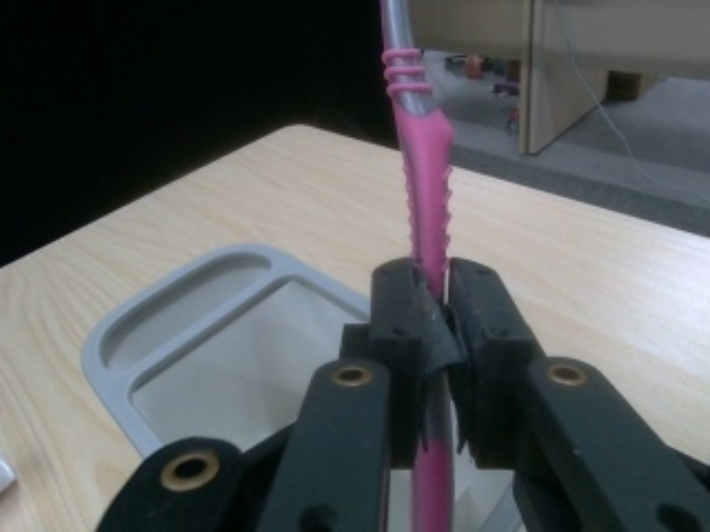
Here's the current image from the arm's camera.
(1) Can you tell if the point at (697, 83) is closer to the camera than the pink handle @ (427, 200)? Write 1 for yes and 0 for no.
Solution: 0
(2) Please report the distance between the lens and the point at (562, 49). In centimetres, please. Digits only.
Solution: 147.8
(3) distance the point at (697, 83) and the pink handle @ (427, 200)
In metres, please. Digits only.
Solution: 2.481
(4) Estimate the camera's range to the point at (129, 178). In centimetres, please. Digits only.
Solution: 64.0
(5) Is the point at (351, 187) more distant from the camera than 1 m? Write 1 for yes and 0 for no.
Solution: 0
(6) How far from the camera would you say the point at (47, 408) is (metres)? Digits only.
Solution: 0.306
